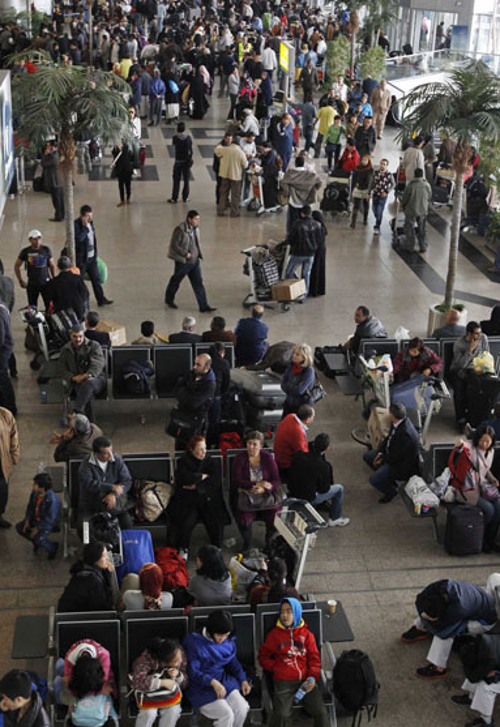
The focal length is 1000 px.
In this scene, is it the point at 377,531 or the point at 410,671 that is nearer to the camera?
the point at 410,671

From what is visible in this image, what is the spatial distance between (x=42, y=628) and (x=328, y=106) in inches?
707

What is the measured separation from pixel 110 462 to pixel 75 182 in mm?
13933

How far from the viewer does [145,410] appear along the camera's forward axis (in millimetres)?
11650

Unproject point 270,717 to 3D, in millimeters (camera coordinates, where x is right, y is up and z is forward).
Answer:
(141, -2393, 6722)

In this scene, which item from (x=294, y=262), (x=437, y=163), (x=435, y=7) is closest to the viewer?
(x=294, y=262)

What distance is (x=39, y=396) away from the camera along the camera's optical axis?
11846mm

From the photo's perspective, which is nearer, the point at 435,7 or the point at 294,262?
the point at 294,262

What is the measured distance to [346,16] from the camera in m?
38.4

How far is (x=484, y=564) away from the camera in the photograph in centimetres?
901

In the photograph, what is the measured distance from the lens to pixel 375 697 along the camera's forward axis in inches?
271

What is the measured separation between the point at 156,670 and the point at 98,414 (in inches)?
213

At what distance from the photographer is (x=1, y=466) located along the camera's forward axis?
889cm

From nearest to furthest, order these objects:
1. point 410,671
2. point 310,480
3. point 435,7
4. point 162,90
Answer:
point 410,671, point 310,480, point 162,90, point 435,7

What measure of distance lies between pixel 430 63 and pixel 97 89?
20402 mm

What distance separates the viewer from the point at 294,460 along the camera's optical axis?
9.13 meters

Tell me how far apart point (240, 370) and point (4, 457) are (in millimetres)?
3261

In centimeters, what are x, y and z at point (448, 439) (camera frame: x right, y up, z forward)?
(225, -86, 1133)

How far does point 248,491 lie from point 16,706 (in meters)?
3.59

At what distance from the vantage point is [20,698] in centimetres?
545

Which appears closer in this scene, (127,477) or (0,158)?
(127,477)

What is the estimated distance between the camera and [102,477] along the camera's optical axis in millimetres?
8495

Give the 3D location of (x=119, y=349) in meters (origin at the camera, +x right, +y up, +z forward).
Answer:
(-1.47, 0.16, 11.23)
